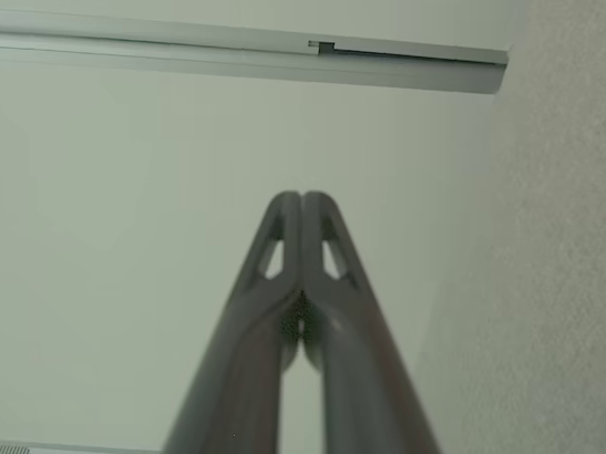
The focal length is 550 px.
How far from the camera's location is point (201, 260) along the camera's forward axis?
95.0 centimetres

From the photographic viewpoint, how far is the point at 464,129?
78.1 centimetres

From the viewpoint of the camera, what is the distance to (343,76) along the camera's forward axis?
729 mm

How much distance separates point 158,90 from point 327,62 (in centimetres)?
23.5

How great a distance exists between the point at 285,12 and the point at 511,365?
512mm

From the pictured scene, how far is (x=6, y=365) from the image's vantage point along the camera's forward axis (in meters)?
1.14

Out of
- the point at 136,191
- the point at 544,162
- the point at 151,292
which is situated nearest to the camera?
the point at 544,162

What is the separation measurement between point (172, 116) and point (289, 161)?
0.18 m

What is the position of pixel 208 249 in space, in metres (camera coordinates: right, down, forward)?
(-0.160, 0.037, 0.933)

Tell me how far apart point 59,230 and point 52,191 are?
0.08 meters

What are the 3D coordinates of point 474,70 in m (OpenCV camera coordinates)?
(0.232, -0.213, 0.727)

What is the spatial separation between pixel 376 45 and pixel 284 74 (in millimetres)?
128

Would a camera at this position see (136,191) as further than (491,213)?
Yes

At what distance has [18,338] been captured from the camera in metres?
1.08

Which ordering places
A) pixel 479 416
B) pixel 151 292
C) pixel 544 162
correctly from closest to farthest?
pixel 544 162 < pixel 479 416 < pixel 151 292

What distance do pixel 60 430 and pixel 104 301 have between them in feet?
1.53

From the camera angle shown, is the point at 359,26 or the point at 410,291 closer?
the point at 359,26

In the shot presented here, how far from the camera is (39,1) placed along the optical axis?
2.191 feet

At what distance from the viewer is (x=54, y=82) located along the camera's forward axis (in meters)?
0.74

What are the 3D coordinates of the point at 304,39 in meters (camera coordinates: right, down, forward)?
(0.000, -0.245, 0.697)

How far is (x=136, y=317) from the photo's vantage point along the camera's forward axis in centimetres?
104.6

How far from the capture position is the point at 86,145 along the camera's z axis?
0.80m

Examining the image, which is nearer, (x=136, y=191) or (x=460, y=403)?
(x=460, y=403)
